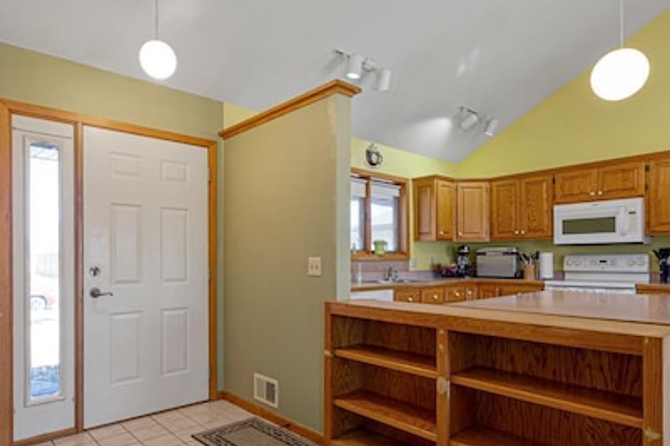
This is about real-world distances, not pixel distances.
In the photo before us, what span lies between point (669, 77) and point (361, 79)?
131 inches

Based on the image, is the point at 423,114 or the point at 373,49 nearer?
the point at 373,49

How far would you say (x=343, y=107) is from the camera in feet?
9.22

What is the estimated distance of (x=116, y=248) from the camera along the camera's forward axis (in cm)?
309

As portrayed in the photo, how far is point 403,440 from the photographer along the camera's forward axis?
101 inches

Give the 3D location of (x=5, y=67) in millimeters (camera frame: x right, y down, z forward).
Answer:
(-2123, -993, 2702)

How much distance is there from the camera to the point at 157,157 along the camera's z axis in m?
3.34

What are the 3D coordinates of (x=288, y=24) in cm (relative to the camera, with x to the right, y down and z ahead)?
(-37, -149, 332)

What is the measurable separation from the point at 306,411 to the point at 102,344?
5.04 ft

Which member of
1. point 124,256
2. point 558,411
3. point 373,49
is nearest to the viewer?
point 558,411

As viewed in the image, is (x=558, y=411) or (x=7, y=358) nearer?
(x=558, y=411)

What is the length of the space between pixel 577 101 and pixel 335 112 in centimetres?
399

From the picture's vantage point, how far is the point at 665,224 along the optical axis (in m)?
4.47

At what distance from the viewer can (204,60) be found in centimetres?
333

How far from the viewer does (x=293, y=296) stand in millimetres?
3019

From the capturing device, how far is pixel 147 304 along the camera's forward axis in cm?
323

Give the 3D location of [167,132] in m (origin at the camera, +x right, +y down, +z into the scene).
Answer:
(-1.34, -0.71, 3.41)

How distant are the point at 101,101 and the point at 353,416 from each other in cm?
282

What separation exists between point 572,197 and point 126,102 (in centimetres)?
467

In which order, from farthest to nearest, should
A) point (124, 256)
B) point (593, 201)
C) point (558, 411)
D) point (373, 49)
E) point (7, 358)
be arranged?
point (593, 201) → point (373, 49) → point (124, 256) → point (7, 358) → point (558, 411)

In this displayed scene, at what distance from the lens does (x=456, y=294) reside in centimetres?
538

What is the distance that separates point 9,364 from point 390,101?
400 centimetres
